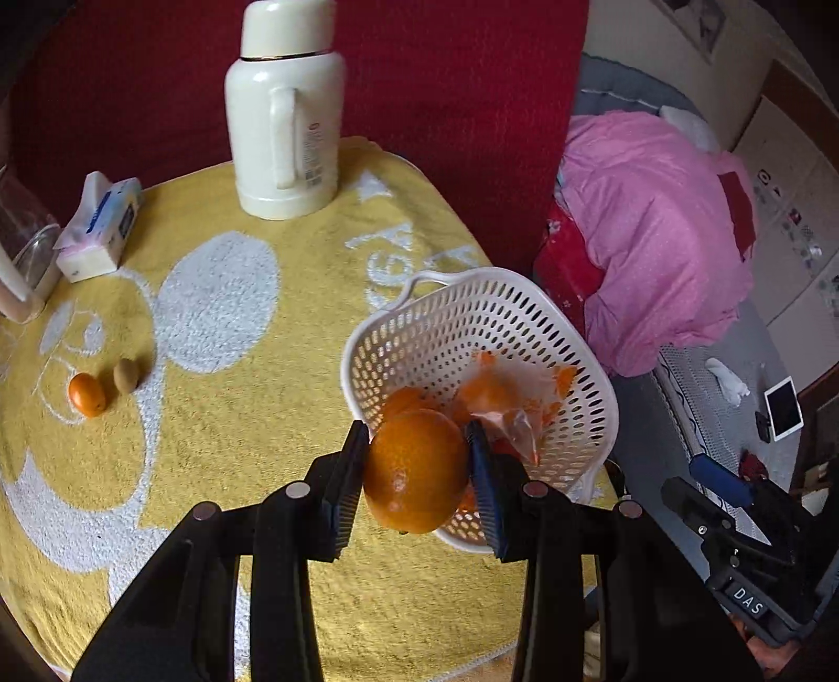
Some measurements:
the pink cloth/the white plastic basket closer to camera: The white plastic basket
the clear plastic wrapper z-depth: 21.6 centimeters
